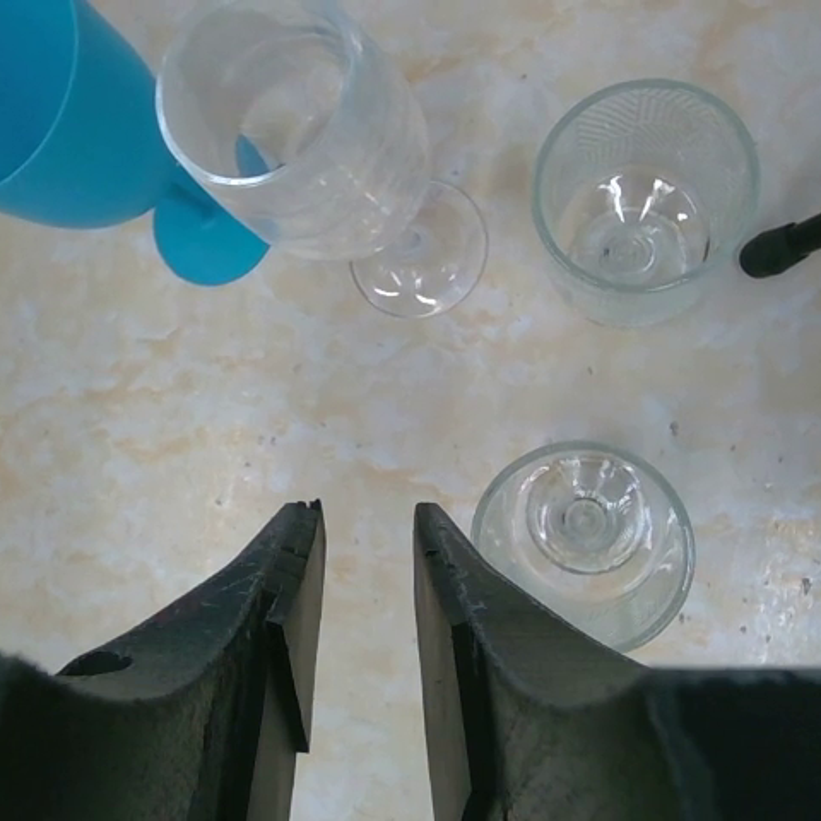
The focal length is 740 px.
Going 20 inches along the direction the fingers point: short of the blue cup still? Format: JSON
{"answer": false}
To get my fingers lined up with the blue cup, which way and how far do I move sideways (inches)? Format: JSON Use signs: + is left.
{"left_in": 5.3}
